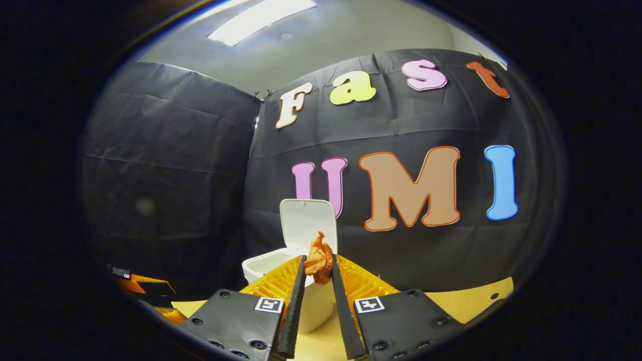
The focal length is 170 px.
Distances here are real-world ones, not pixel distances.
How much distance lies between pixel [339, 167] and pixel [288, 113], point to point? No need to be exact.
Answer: Roughly 612 millimeters
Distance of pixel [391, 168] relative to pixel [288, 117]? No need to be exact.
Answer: Roughly 751 millimeters
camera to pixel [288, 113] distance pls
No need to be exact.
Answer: Roughly 946 millimeters
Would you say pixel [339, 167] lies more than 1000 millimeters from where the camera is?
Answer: No
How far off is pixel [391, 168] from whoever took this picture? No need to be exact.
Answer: Roughly 564 millimeters
